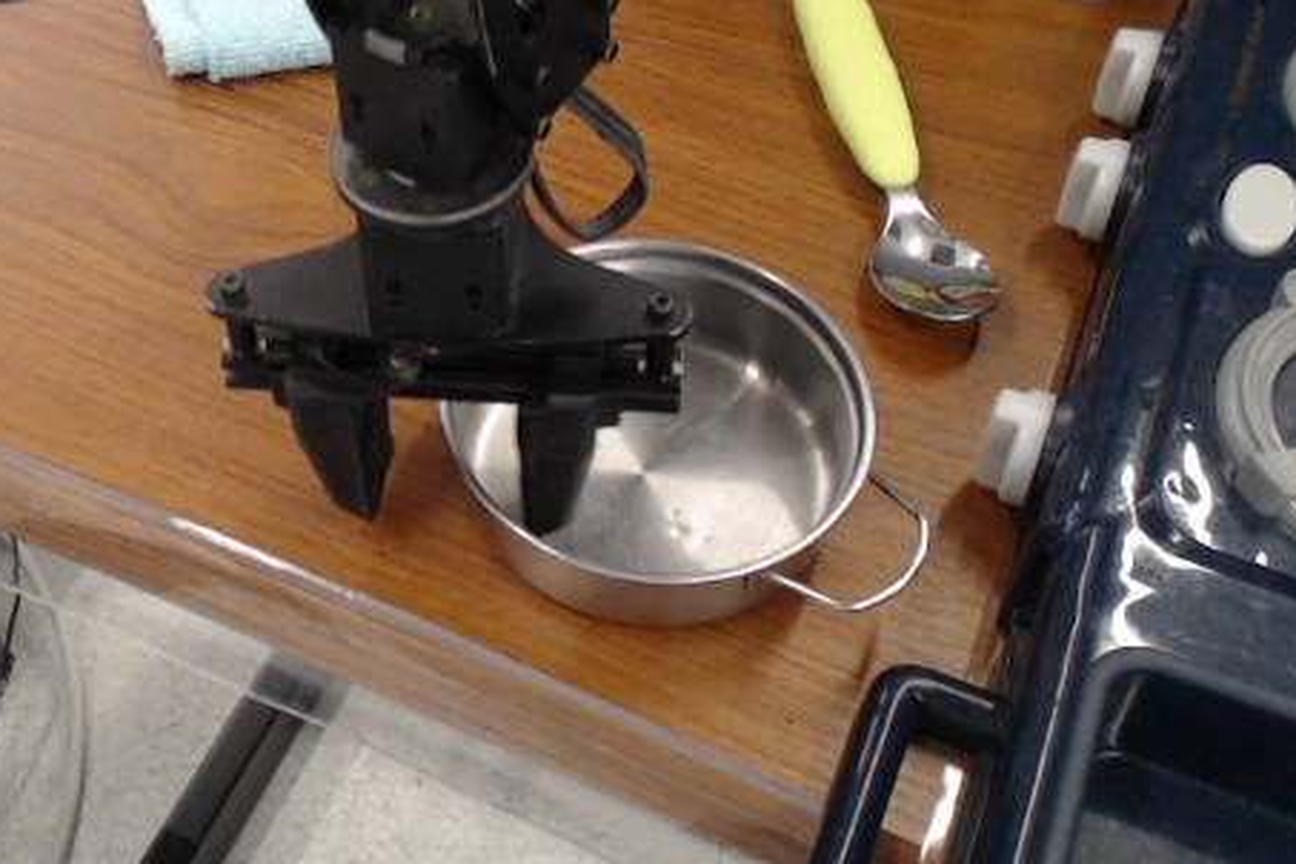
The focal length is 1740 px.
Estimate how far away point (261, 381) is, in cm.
38.5
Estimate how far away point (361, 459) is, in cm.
38.8
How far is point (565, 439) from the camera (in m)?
0.372
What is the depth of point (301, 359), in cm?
37.5
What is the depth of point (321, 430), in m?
0.380
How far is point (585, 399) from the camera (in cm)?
36.5
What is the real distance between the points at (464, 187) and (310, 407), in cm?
7.8
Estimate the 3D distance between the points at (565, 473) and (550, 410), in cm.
2.2
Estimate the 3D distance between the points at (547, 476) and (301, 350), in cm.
6.1
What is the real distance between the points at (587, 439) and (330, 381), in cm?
5.6
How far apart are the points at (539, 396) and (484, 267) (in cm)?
4.2
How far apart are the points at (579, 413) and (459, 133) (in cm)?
8.2
